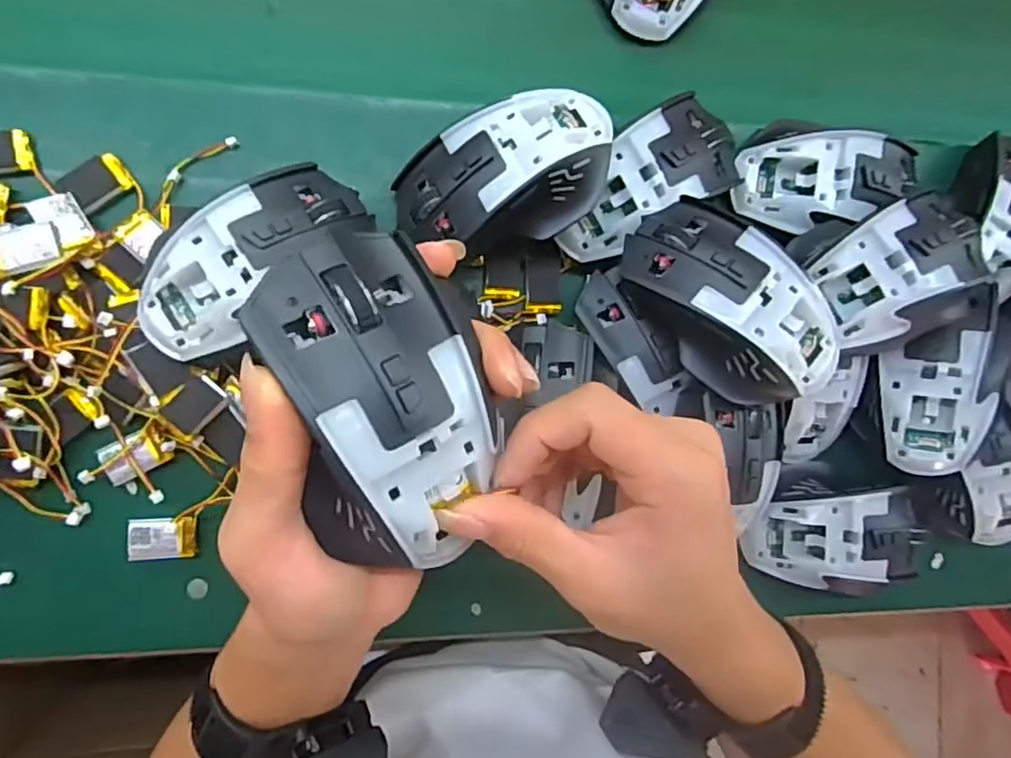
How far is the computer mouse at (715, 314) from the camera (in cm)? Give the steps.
Edge pixels: (649, 216), (812, 393)
Real size ≈ 11.8 cm
Apparent size = √((812 - 649)² + (393 - 216)²) = 241 px
Focal length ≈ 640 px
Distance from the camera = focal length × real size / apparent size = 640 × 11.8 / 241 = 31.3 cm
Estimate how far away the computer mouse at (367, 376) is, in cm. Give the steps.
Edge pixels: (323, 225), (438, 567)
Real size ≈ 11.2 cm
Apparent size = √((438 - 323)² + (567 - 225)²) = 361 px
Distance from the camera = focal length × real size / apparent size = 640 × 11.2 / 361 = 19.9 cm
